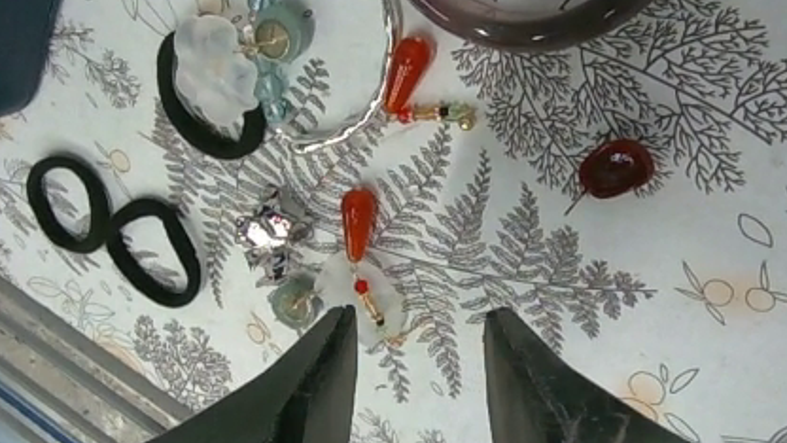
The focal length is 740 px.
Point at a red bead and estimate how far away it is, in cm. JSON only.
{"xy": [617, 165], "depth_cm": 16.4}
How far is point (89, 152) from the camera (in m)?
0.253
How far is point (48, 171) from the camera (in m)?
0.267
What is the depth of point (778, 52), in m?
0.145
